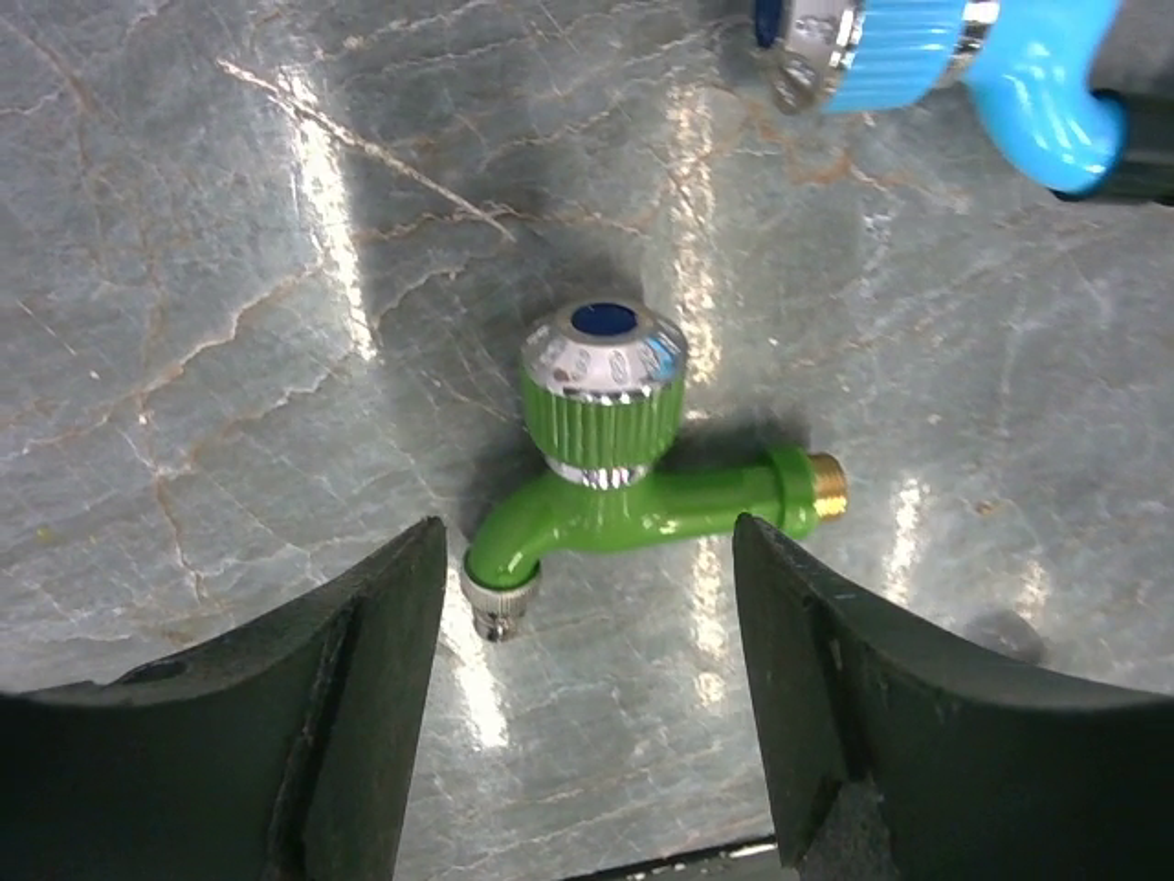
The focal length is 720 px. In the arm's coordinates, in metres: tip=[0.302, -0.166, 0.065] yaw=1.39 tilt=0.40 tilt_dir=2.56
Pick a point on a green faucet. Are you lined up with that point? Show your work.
Green faucet: pixel (606, 366)
Where the gripper would land: (574, 474)
Gap right in the image ≈ 0.007 m
Gap up in the image ≈ 0.029 m
Image right, in the arm's axes = (cos(yaw), sin(yaw)) = (cos(1.39), sin(1.39)) = (0.180, 0.984)
Image up, in the arm's axes = (-sin(yaw), cos(yaw)) = (-0.984, 0.180)
Move = gap right × image right + gap up × image up = 0.007 × (0.180, 0.984) + 0.029 × (-0.984, 0.180) = (-0.027, 0.012) m
New position = tip + move = (0.302, -0.166) + (-0.027, 0.012) = (0.275, -0.154) m
Distance to move = √((-0.027)² + 0.012²) = 0.030 m
Lined up (within 0.02 m)? 0.030 ≥ 0.02, so no
